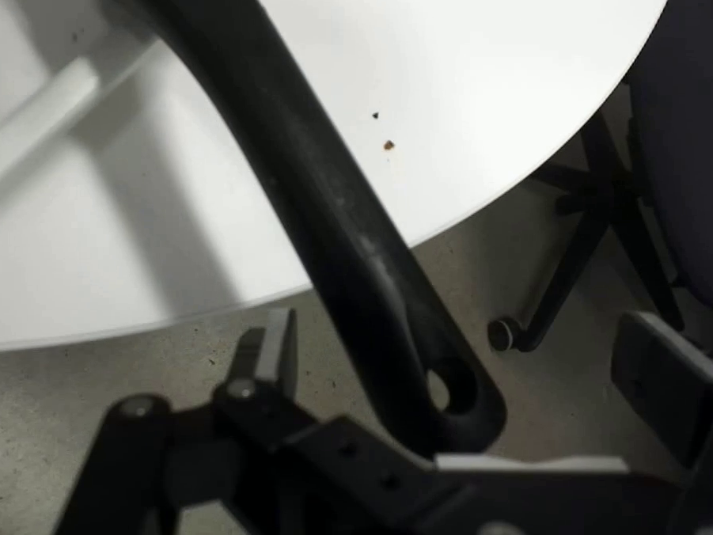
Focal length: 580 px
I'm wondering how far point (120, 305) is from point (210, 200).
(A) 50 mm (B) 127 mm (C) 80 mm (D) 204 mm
(A)
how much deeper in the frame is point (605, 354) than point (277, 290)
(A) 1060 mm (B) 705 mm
(A)
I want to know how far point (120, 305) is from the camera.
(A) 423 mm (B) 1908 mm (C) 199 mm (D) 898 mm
(C)
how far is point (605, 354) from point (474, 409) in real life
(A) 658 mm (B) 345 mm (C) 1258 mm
(C)
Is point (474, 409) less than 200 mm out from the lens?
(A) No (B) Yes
(B)
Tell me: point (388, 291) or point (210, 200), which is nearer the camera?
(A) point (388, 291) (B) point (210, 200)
(A)
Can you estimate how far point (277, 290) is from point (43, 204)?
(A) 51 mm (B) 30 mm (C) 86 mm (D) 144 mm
(C)
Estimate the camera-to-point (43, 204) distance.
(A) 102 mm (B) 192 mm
(B)
